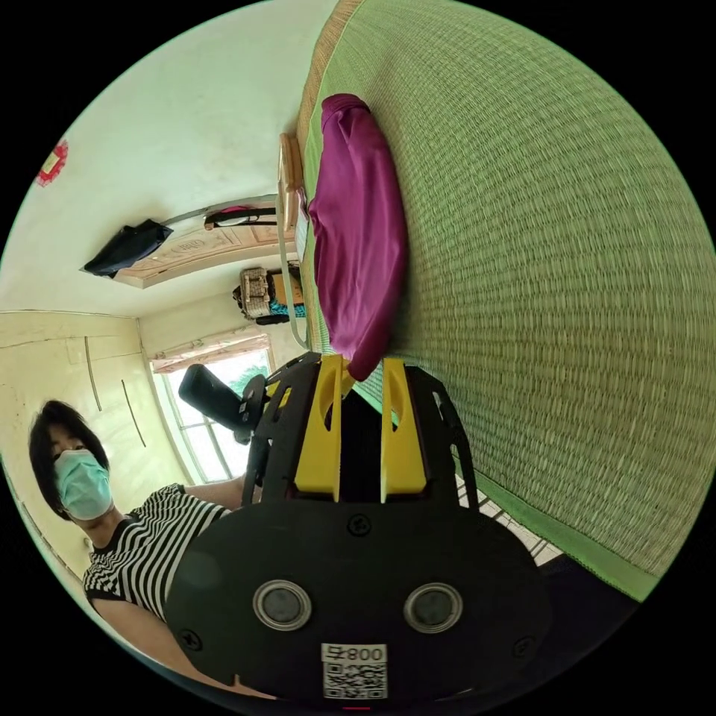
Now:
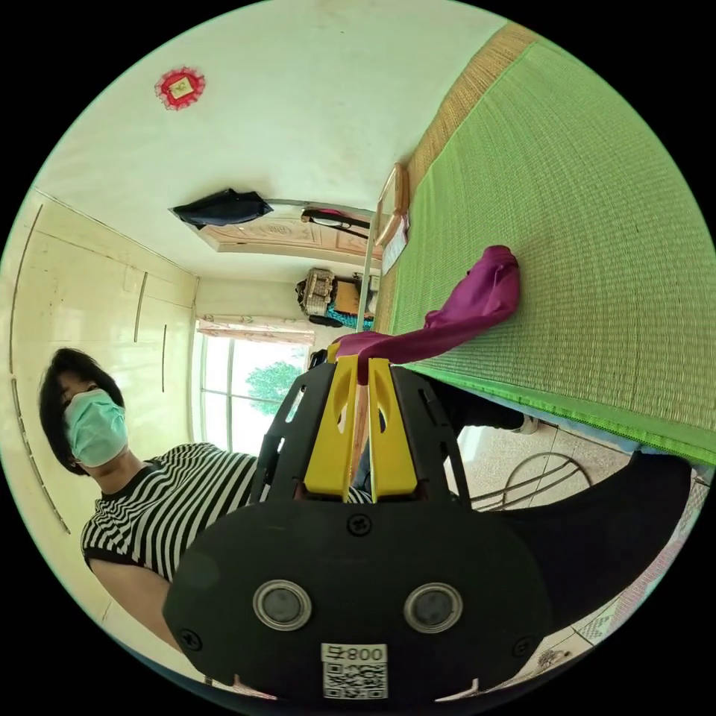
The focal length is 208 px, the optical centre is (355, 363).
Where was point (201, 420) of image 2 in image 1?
[191, 456]
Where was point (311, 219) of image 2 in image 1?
[216, 224]
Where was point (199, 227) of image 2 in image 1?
[112, 275]
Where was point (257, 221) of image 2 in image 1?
[164, 246]
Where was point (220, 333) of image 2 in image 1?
[176, 367]
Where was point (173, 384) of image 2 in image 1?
[152, 434]
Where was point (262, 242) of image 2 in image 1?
[181, 262]
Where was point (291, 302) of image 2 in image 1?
[234, 311]
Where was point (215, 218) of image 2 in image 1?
[120, 261]
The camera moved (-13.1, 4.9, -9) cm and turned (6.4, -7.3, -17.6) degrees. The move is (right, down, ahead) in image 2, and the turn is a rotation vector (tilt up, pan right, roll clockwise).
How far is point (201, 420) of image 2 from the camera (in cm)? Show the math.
Same point in image 1: (191, 456)
Lens distortion: too large to triangulate
Depth ≈ 296.0 cm
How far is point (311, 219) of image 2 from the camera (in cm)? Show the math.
Same point in image 1: (216, 224)
Lens distortion: too large to triangulate
Depth ≈ 113.9 cm
